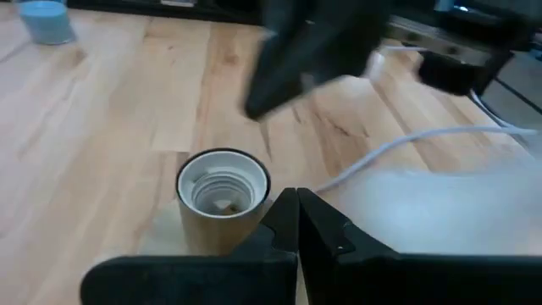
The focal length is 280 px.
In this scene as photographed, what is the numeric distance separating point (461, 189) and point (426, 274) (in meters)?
0.26

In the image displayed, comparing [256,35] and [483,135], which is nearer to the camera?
[483,135]

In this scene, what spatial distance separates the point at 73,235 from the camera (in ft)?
0.56

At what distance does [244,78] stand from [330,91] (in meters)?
0.11

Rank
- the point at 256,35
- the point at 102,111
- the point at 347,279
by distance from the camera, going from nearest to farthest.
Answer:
1. the point at 347,279
2. the point at 102,111
3. the point at 256,35

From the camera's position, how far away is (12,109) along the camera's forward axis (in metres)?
0.25

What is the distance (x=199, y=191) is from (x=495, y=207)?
25.1 cm

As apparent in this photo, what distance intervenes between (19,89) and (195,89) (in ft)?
0.55

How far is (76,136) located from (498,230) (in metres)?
0.36

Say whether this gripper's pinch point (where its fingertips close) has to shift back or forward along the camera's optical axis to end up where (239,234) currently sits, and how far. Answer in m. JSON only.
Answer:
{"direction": "forward", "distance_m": 0.021}

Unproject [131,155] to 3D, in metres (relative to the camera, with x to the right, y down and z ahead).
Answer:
(-0.117, 0.000, 0.226)

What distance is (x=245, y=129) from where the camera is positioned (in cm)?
26.9

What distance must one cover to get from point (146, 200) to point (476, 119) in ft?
1.26

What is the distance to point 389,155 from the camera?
26.8 centimetres

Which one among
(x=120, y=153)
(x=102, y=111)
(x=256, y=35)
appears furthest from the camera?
(x=256, y=35)

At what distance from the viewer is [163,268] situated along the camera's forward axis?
0.04 m

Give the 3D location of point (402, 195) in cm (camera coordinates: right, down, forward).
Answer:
(11.0, 3.4, 23.2)

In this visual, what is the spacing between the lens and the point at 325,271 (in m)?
0.07

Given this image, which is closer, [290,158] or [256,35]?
[290,158]

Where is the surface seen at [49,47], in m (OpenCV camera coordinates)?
(-0.278, -0.135, 0.337)

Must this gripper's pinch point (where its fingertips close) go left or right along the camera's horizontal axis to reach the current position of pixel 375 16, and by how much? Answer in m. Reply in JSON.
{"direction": "right", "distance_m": 0.044}

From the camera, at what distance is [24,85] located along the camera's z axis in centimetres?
27.4

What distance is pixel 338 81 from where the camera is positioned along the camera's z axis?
0.36 meters

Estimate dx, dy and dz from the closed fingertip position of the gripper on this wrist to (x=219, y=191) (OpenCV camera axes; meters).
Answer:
(-0.038, 0.000, 0.033)

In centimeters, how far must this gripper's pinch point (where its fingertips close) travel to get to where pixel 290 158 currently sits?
13.9

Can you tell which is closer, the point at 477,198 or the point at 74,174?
the point at 74,174

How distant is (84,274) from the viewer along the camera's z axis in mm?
156
